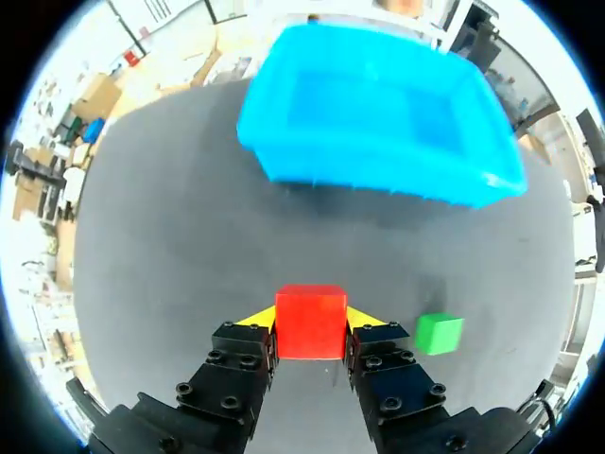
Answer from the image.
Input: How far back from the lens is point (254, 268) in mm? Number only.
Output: 157
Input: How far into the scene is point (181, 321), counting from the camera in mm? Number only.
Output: 149
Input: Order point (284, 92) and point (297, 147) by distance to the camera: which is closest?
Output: point (297, 147)
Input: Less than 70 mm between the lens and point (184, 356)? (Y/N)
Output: N
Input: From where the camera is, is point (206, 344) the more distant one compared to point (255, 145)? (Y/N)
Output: Y
